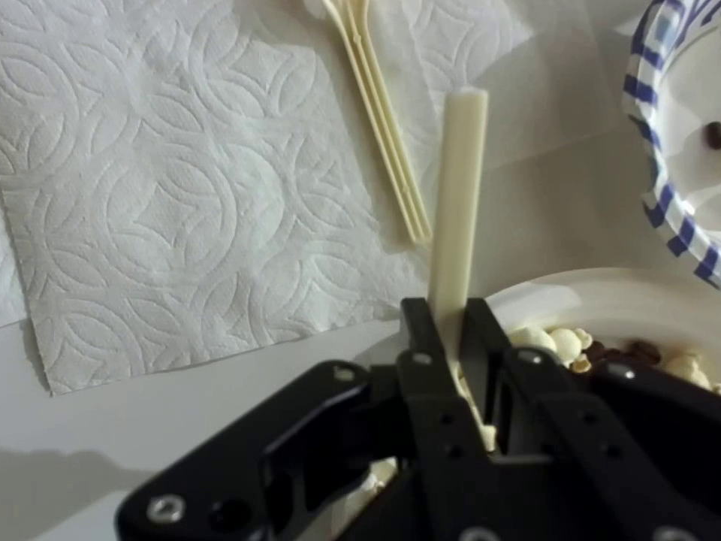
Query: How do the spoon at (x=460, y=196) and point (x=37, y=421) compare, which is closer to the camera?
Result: spoon at (x=460, y=196)
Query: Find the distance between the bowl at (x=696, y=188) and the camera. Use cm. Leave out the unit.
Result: 23.6
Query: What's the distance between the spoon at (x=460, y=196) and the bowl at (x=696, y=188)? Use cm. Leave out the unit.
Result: 14.6
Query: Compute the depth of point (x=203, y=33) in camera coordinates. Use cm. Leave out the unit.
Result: 22.4
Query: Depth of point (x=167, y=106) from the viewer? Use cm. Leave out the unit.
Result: 22.3
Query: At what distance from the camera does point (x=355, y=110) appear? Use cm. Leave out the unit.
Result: 22.7
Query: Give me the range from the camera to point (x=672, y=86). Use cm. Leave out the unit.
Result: 23.5
